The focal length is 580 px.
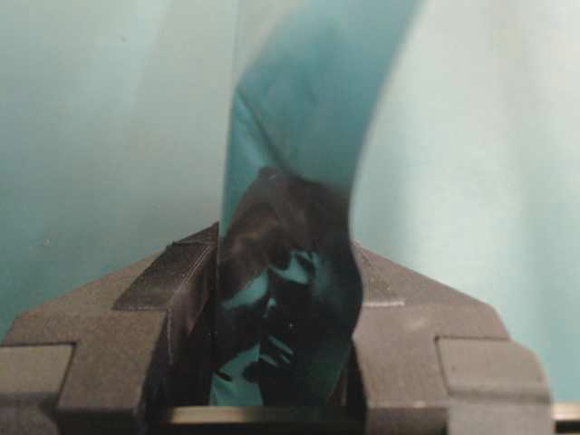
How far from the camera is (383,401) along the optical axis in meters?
0.078

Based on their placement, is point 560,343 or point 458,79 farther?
point 458,79

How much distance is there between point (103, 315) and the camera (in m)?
0.092

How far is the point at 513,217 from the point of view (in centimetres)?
22.3

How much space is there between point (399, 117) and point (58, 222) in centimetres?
14.1

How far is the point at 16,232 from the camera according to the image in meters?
0.185

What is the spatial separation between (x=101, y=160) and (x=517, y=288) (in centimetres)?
15.5

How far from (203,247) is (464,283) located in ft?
0.383

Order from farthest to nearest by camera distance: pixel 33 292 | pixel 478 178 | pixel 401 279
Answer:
pixel 478 178 > pixel 33 292 > pixel 401 279

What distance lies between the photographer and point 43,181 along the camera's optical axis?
0.196 metres

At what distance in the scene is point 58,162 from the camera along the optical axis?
7.91 inches

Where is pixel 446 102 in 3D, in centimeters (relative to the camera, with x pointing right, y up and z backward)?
(7.3, 4.9, -25.2)

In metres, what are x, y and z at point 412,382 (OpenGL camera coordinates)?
(0.019, -0.024, -0.080)

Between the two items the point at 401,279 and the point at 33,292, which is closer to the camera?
the point at 401,279

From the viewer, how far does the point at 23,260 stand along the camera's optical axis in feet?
0.591

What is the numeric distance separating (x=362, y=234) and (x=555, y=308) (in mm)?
73

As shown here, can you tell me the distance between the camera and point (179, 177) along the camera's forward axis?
0.669ft

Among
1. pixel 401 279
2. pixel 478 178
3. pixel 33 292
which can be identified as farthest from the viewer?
pixel 478 178

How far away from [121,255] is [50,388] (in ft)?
0.353

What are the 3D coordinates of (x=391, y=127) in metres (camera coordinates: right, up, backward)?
(0.046, 0.036, -0.240)

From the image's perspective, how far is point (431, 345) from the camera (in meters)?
0.087

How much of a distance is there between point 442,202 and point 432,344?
143 mm
